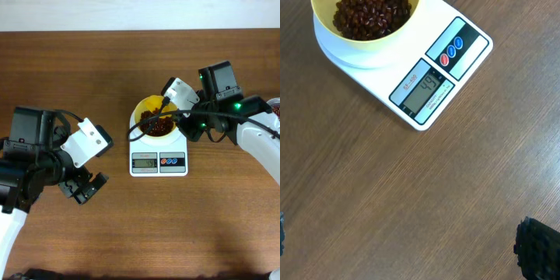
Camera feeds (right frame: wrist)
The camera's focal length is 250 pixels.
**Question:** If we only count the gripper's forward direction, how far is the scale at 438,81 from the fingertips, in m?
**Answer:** The remaining forward travel before the fingers are even with the scale at 438,81 is 0.247 meters.

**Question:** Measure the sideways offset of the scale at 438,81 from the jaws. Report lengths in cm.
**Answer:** Relative to the jaws, the side-to-side position of the scale at 438,81 is 4.3 centimeters right.

